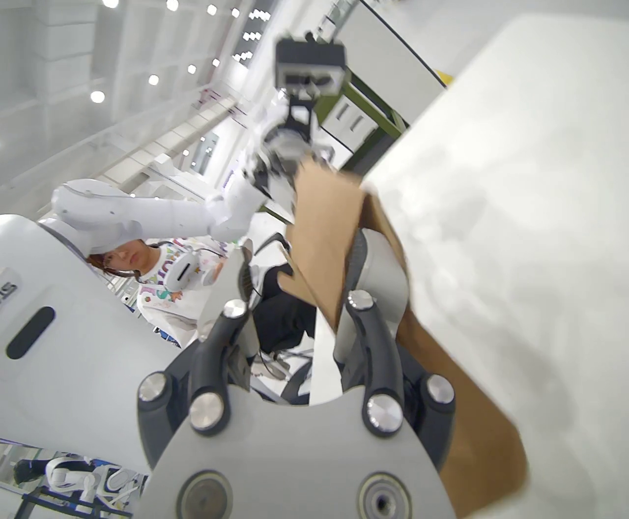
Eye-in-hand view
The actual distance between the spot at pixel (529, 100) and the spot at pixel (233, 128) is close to 6358 mm.
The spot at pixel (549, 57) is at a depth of 266 mm.
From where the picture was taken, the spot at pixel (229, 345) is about 72 mm away.
